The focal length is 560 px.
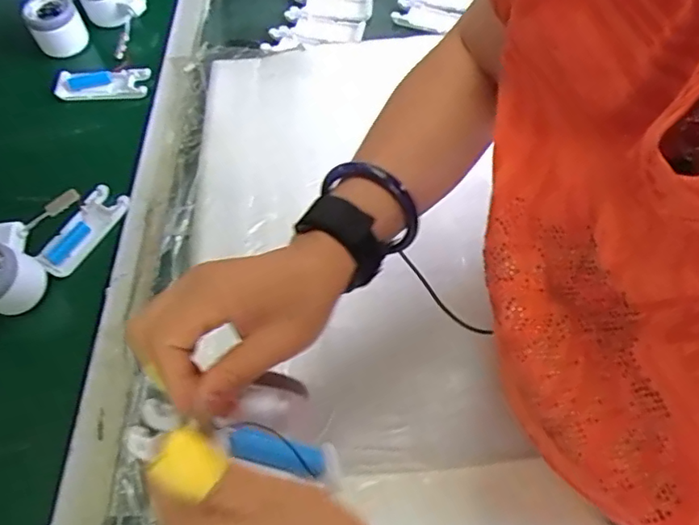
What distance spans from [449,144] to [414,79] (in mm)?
57

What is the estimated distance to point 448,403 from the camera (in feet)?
1.598

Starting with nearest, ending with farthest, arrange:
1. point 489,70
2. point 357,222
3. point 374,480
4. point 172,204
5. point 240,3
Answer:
point 357,222, point 489,70, point 374,480, point 172,204, point 240,3

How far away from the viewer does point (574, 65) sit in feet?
0.810

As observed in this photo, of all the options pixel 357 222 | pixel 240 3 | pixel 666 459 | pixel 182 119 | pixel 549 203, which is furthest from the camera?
pixel 240 3

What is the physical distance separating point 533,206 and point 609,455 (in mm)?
120

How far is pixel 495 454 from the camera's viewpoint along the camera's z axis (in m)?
0.460

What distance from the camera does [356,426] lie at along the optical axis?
1.562 ft

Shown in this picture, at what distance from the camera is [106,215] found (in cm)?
58.4

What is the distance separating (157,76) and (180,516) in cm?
56.5

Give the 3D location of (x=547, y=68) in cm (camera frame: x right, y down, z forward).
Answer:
(9.2, -9.0, 26.0)

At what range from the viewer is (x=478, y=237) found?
544 millimetres

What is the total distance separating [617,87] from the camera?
0.766 feet

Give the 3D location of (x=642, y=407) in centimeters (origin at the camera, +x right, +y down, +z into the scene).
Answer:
(12.0, 6.0, 23.0)

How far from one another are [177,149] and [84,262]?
15.9 cm

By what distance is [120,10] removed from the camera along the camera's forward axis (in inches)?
27.56

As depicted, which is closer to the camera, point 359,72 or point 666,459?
point 666,459

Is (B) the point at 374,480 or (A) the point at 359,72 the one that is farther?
(A) the point at 359,72

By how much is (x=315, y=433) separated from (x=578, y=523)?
218mm

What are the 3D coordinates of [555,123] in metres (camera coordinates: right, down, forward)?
(0.098, -0.066, 0.265)

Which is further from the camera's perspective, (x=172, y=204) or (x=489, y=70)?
(x=172, y=204)

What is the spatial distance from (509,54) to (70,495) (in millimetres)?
455

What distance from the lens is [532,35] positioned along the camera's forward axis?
0.261 m
